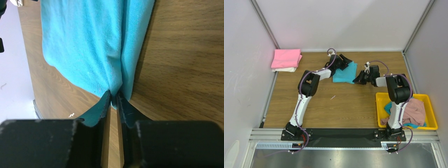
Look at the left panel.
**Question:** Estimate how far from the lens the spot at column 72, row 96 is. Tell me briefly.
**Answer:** About 29.5cm.

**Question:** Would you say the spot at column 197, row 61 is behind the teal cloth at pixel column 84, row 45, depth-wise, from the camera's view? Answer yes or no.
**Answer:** No

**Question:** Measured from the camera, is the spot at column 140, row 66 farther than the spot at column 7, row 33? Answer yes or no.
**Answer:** No

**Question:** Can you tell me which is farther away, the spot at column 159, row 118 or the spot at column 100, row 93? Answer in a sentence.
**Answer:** The spot at column 100, row 93 is further.

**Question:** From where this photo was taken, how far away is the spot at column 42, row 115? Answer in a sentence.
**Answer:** I'd estimate 64.9cm.

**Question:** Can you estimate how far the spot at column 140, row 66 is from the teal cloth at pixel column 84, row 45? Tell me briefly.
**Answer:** Looks like 7.6cm.

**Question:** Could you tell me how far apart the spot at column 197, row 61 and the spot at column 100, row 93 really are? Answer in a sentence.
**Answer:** The distance is about 10.8cm.

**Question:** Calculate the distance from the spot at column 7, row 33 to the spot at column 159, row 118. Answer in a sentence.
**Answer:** I get 73.5cm.

